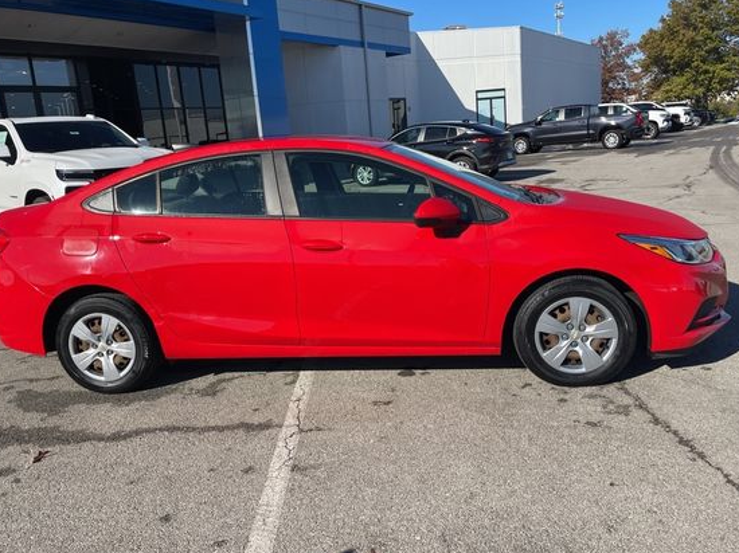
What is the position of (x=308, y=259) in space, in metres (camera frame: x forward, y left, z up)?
(3.95, 0.38, 0.10)

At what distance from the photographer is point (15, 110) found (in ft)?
58.9

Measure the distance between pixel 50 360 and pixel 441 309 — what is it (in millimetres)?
3275

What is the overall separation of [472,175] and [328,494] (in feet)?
7.94

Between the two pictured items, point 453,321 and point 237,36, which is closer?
point 453,321

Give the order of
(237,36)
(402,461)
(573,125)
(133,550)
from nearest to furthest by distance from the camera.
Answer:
(133,550), (402,461), (237,36), (573,125)

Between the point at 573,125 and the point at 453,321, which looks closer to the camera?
the point at 453,321

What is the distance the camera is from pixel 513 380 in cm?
420

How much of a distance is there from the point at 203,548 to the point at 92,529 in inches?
22.9

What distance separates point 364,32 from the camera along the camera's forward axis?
81.3 ft

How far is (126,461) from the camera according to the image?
3.48m

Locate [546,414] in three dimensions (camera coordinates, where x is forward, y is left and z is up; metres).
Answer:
(3.74, -1.02, -0.80)

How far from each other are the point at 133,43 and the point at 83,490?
19627 millimetres

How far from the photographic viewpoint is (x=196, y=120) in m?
23.6

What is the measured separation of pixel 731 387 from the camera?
156 inches

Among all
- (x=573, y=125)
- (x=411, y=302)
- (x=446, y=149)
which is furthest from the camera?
(x=573, y=125)

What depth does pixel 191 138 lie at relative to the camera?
23.4 metres

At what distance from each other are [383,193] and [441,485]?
1814 millimetres

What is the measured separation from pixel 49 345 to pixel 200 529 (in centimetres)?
223

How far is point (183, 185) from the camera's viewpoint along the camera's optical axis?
166 inches

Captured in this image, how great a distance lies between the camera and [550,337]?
3988 mm

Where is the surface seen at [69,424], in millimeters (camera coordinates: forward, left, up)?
(3949, 1879, -929)

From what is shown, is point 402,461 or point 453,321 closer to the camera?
point 402,461
